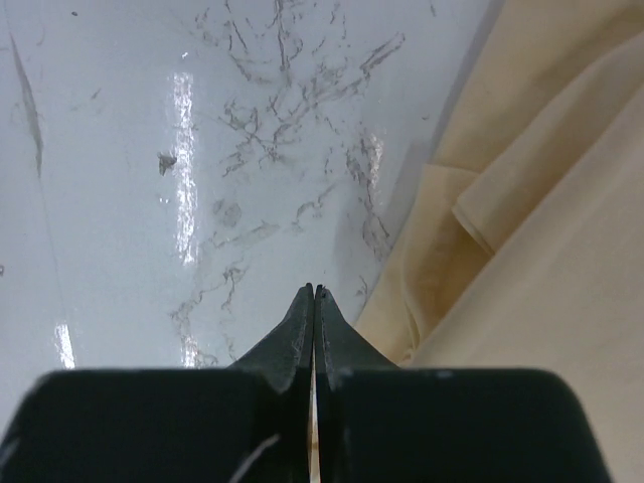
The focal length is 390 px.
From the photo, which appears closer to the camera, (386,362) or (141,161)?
(386,362)

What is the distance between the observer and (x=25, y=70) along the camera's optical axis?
0.148 meters

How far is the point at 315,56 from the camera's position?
145 millimetres

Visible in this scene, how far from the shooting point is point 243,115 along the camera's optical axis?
154 mm

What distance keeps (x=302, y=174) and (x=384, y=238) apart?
4.7 centimetres

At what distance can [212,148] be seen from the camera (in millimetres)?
160

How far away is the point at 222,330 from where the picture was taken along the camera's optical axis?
7.85 inches

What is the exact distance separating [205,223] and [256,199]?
26 mm

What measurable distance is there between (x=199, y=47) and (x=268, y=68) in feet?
0.085

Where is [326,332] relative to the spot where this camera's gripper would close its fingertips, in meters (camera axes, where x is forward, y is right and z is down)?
(-0.050, 0.004, 0.002)

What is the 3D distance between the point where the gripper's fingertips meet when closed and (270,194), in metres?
0.049

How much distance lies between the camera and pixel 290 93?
150 mm

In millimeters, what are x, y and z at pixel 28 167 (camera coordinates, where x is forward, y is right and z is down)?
(164, -123, -32)

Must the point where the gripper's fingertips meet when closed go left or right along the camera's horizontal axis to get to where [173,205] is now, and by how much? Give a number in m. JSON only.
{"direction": "left", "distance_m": 0.062}

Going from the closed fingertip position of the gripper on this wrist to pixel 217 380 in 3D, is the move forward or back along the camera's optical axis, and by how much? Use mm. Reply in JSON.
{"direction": "back", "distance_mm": 116}

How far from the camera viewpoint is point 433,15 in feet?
0.453

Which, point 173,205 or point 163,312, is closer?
point 173,205

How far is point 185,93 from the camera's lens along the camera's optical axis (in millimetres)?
151

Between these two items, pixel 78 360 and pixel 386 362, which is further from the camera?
pixel 78 360

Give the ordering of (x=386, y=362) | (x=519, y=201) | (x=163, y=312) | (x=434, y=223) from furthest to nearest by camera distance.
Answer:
(x=163, y=312) > (x=434, y=223) > (x=519, y=201) > (x=386, y=362)

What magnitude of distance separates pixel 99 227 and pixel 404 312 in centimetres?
14.3

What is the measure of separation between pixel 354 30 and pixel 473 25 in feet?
0.139

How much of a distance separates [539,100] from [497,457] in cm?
15.0

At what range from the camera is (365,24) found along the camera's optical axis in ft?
0.459

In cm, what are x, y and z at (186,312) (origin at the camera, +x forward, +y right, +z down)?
(19.5, -6.6, 3.5)

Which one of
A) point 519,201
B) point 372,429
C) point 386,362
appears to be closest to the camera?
point 372,429

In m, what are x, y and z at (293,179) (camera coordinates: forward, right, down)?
(0.165, -0.011, -0.026)
